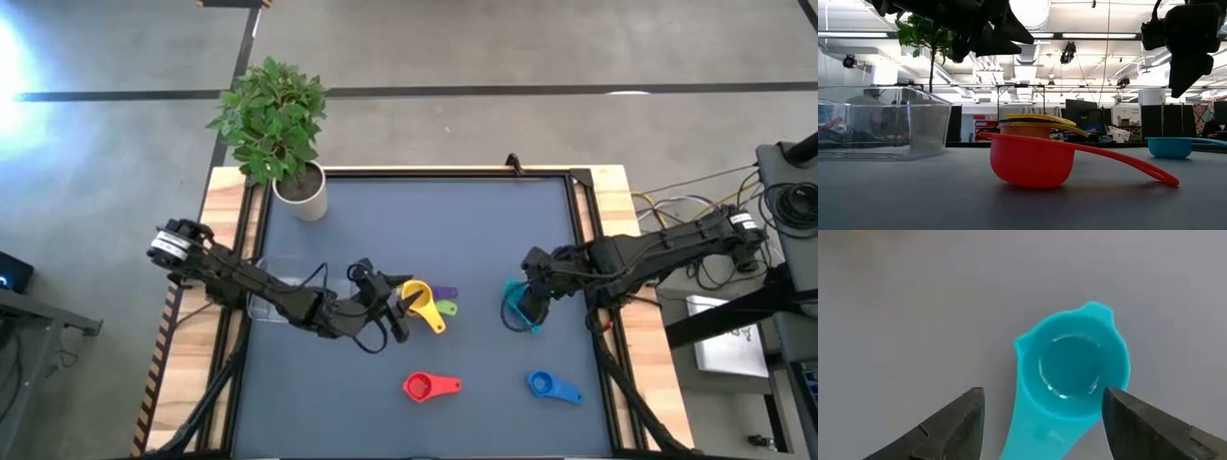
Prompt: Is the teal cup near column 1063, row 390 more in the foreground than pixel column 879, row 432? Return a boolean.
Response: True

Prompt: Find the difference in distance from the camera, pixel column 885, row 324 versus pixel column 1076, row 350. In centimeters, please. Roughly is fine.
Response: Around 4 centimeters.

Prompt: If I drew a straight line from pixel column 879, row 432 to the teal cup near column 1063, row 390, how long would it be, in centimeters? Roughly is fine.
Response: Around 15 centimeters.

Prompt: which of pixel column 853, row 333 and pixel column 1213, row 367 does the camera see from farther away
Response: Pixel column 853, row 333.

